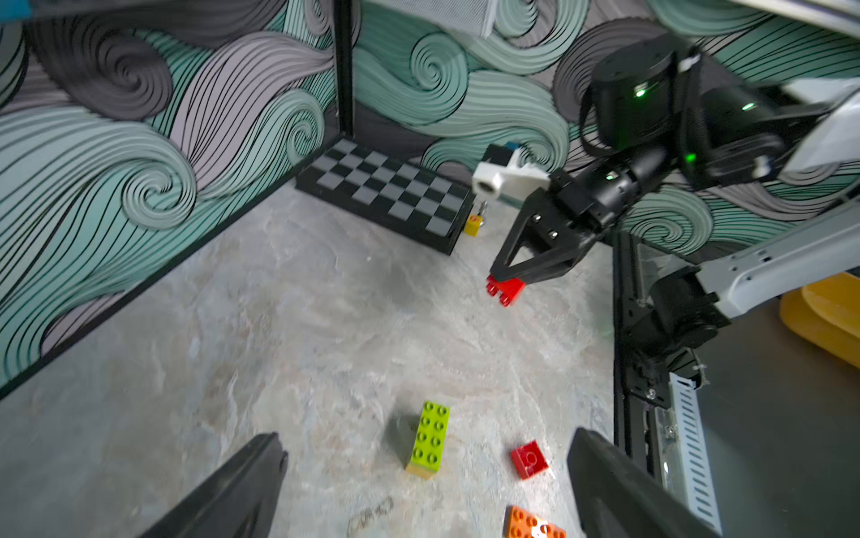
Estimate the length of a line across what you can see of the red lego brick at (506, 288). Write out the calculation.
Real size ≈ 3.4 cm
Opposite edges: (489, 276), (517, 297)
Size in the image = √((517 - 489)² + (297 - 276)²) = 35 px
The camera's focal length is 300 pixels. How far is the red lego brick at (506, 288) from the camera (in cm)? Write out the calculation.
Depth = focal length · real size / size in the image = 300 · 3.4 / 35 = 29.1 cm
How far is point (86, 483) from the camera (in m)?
0.316
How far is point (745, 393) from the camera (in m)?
0.505
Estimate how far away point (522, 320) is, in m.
0.527
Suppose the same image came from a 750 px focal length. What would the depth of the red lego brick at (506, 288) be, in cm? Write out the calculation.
Depth = focal length · real size / size in the image = 750 · 3.4 / 35 = 72.9 cm
